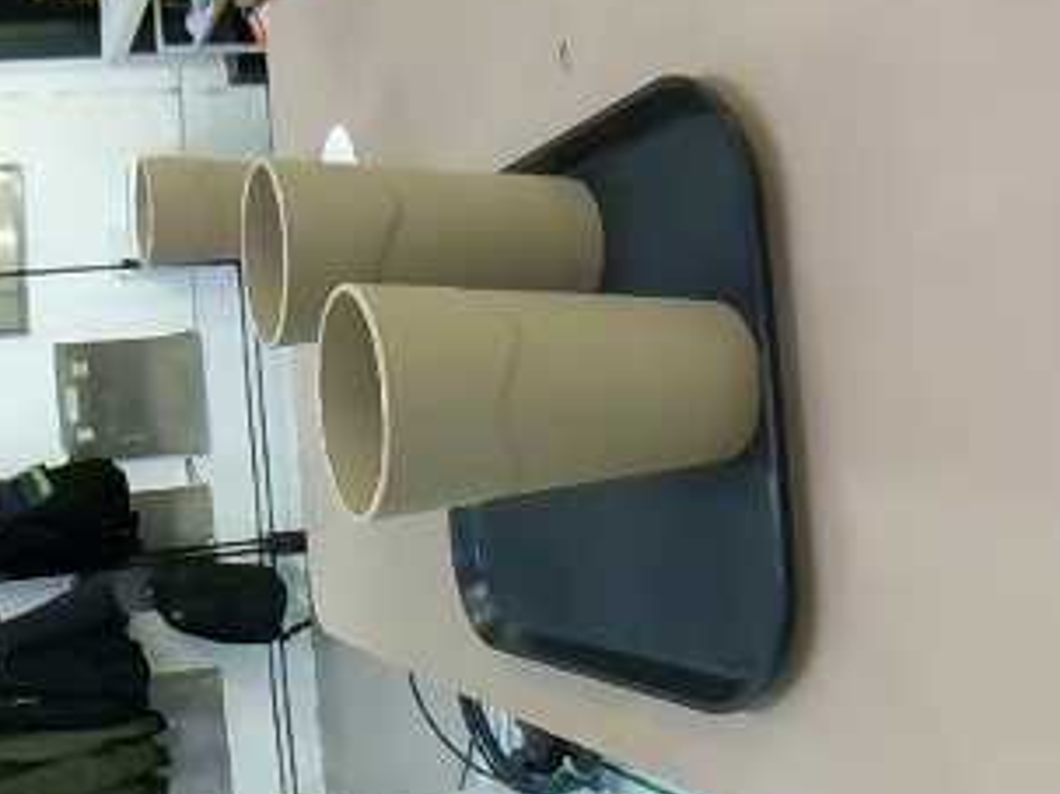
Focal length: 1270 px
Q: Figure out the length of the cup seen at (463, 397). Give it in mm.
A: about 172 millimetres
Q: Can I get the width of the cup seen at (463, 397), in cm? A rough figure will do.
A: about 7 centimetres
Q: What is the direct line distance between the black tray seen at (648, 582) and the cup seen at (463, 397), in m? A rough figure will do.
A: about 0.20 metres
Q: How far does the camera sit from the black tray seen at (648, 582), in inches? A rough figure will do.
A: about 23 inches
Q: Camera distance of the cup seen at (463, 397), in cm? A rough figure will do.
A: about 43 centimetres
